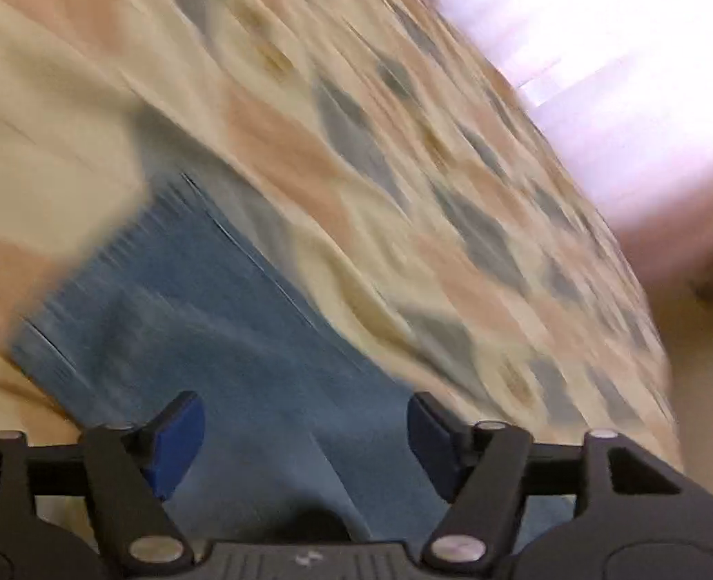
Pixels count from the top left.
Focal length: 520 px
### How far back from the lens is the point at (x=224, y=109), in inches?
16.3 in

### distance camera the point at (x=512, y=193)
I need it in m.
0.972 m

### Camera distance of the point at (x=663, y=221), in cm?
203.9 cm

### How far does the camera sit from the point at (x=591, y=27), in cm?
159.4 cm

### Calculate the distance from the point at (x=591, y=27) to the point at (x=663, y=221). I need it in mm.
946 mm

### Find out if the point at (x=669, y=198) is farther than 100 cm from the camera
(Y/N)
Y

